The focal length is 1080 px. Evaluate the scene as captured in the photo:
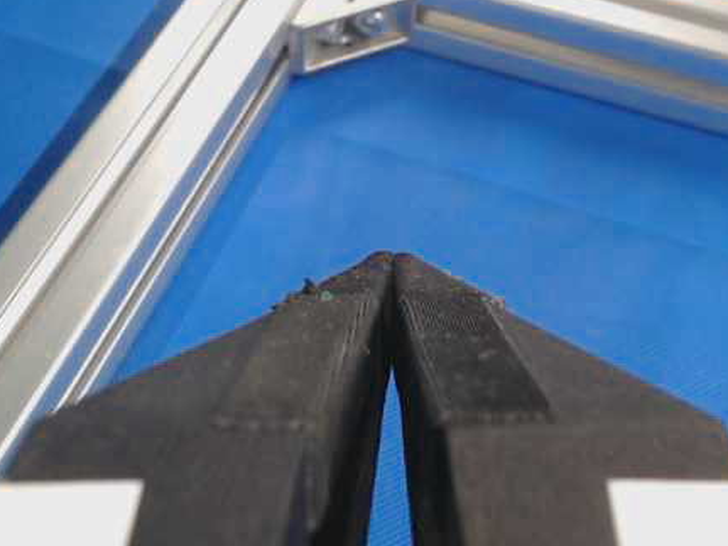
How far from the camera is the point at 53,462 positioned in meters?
0.07

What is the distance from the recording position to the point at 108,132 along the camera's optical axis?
0.890 feet

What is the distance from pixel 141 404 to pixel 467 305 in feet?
0.15

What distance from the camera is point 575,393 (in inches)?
3.31

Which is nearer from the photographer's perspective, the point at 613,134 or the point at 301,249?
the point at 301,249

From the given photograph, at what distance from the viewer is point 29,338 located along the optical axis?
235mm

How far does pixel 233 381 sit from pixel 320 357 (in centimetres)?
1.1

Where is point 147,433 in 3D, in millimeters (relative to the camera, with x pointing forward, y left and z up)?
(75, 15, -11)

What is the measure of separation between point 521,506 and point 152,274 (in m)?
0.20

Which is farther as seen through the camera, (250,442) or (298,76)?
(298,76)

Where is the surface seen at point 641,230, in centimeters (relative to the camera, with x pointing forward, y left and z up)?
(29.1, -7.5, 1.1)

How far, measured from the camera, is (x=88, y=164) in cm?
26.4

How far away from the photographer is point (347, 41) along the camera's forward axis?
1.027 feet

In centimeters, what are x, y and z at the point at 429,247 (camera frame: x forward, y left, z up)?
(28.1, -1.7, 0.7)

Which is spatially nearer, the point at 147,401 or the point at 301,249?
the point at 147,401

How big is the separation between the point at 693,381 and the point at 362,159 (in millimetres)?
106

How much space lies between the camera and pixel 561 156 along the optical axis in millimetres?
305

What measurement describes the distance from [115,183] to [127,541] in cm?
21.0

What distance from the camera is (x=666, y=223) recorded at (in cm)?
29.3

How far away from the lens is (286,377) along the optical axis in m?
0.09

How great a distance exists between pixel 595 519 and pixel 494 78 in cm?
26.8

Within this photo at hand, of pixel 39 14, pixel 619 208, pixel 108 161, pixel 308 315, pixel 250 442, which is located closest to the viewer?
pixel 250 442

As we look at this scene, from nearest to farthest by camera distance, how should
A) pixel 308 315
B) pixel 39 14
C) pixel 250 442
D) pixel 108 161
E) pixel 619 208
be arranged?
pixel 250 442, pixel 308 315, pixel 108 161, pixel 619 208, pixel 39 14
